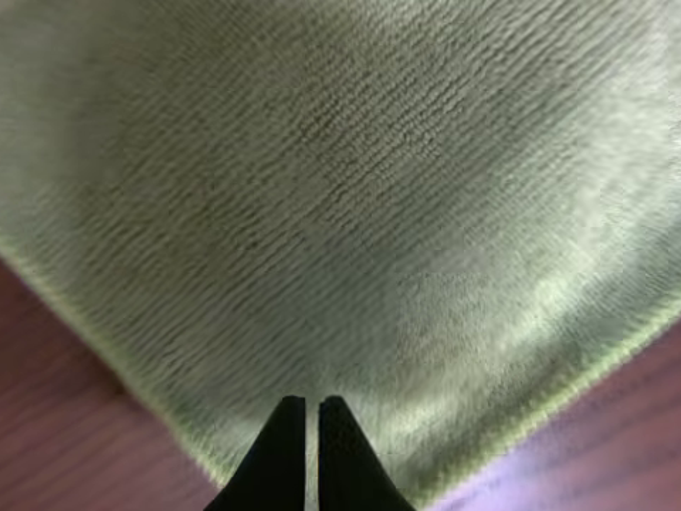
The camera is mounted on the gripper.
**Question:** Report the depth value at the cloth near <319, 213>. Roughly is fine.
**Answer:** 98 millimeters.

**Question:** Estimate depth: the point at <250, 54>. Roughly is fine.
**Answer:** 91 millimeters.

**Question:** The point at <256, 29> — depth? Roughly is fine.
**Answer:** 90 millimeters.

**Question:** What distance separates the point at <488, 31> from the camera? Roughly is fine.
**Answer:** 94 millimeters.

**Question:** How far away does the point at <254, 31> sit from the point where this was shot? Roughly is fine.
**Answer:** 90 millimeters.

